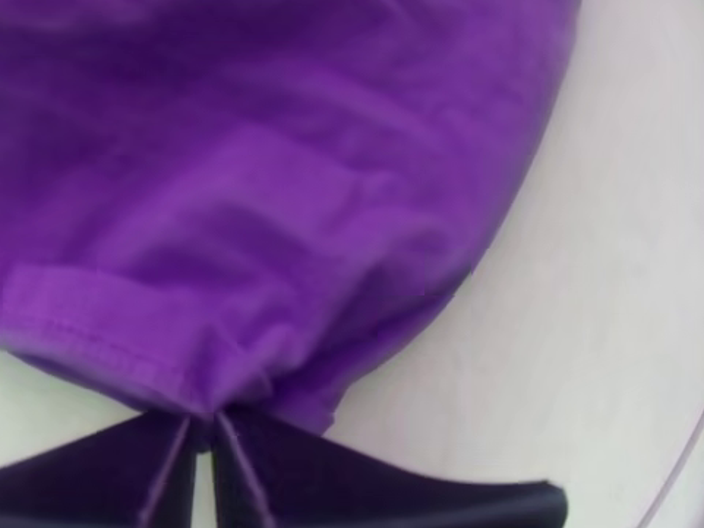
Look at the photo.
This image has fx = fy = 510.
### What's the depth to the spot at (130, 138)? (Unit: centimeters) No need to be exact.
10 cm

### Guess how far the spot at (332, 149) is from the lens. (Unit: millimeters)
117 mm

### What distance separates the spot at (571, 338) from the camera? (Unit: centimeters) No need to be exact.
17 cm

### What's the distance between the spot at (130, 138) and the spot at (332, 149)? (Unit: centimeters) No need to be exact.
5 cm

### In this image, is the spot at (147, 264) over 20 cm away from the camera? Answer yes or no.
no

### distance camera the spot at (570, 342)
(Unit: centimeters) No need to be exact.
17 cm

